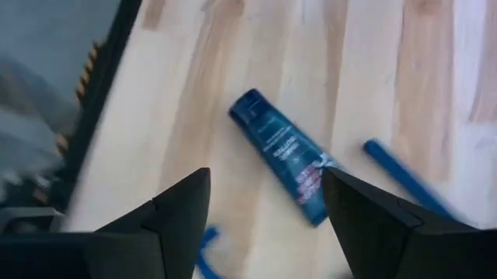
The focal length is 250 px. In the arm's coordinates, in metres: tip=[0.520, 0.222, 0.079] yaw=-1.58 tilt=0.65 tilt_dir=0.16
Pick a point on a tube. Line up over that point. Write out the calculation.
Tube: pixel (284, 155)
Spot straight below the gripper: (275, 194)
Gap right in the image ≈ 0.007 m
Gap up in the image ≈ 0.026 m
Image right, in the arm's axes = (cos(yaw), sin(yaw)) = (cos(-1.58), sin(-1.58)) = (-0.009, -1.000)
Image up, in the arm's axes = (-sin(yaw), cos(yaw)) = (1.000, -0.009)
Move = gap right · image right + gap up · image up = 0.007 · (-0.009, -1.000) + 0.026 · (1.000, -0.009) = (0.026, -0.007) m
Goal = tip + move = (0.520, 0.222) + (0.026, -0.007) = (0.546, 0.215) m
Length of the move = √(0.026² + (-0.007)²) = 0.027 m
Lined up already (within 0.02 m)? 0.027 ≥ 0.02, so no
